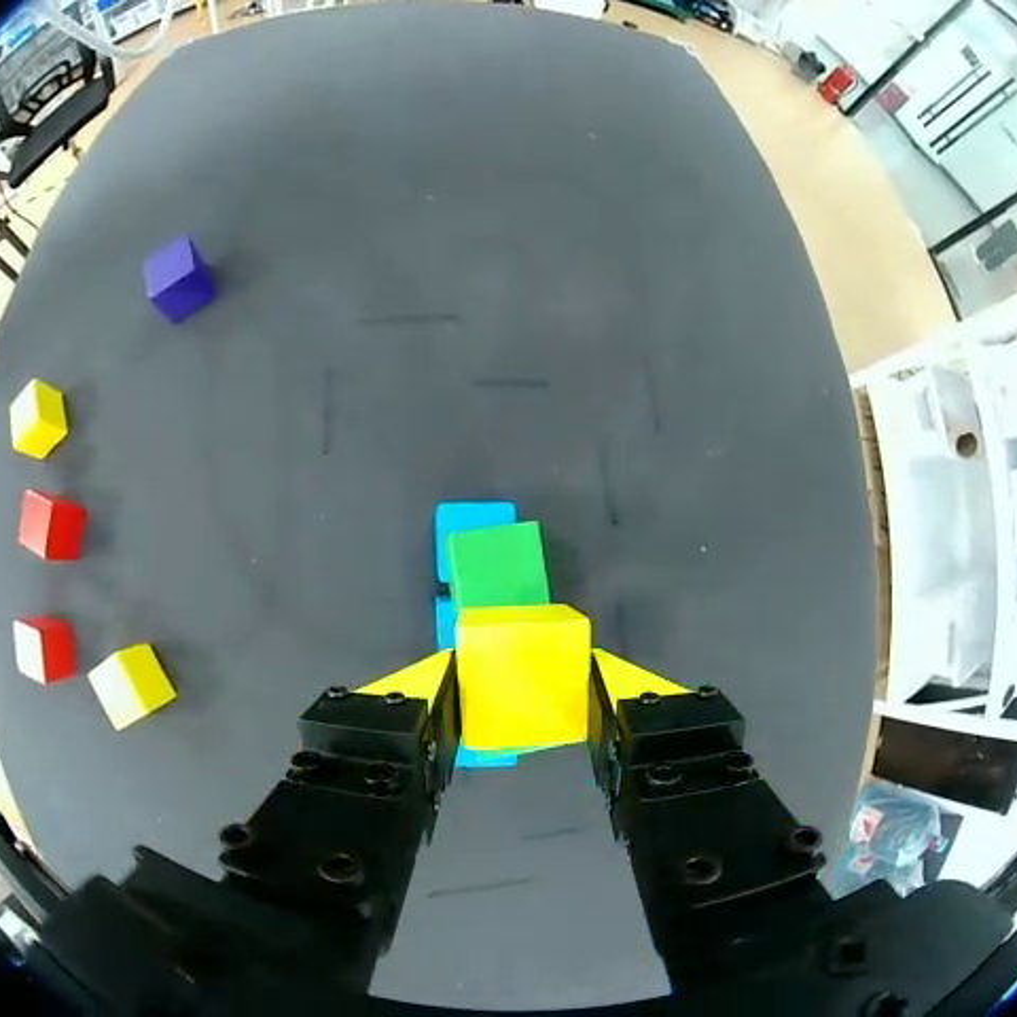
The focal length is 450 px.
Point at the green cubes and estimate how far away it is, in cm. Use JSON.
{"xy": [498, 564], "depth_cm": 13.9}
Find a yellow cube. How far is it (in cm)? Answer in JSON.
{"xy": [522, 674], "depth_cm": 9.7}
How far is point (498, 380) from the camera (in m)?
0.210
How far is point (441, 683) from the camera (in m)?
0.085
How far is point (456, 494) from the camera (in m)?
0.198
